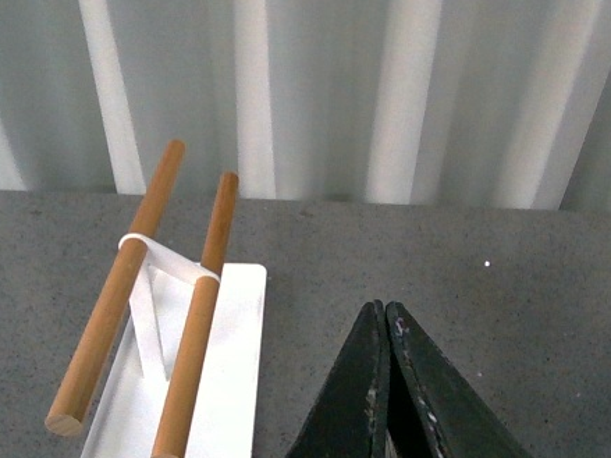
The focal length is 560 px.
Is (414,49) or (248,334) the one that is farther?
(414,49)

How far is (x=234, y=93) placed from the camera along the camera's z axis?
0.572m

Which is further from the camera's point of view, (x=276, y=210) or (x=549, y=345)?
(x=276, y=210)

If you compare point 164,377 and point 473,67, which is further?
point 473,67

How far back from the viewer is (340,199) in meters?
0.658

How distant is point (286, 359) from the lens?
1.429ft

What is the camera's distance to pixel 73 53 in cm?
56.1

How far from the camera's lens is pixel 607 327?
47.6cm

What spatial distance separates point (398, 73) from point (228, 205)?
9.31 inches

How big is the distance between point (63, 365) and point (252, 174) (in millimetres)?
280

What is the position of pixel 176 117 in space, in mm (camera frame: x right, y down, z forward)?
(-137, -119, 591)

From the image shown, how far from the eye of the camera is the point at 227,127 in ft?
1.992

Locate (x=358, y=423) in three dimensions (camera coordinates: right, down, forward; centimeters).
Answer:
(0.7, 2.4, 6.9)

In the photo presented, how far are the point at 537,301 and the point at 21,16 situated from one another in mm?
560

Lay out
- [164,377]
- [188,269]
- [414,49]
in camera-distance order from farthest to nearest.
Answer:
[414,49] > [164,377] > [188,269]

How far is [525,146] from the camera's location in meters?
0.591

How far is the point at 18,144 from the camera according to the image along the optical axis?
0.597 m

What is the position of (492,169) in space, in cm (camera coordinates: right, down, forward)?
(21.2, -6.8, 62.1)

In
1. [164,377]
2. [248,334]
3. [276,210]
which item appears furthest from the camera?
[276,210]

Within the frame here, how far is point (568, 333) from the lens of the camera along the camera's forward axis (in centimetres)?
47.0

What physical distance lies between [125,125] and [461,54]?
34.2 cm

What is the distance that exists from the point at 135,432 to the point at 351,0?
41.1 centimetres

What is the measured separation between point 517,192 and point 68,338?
482 millimetres
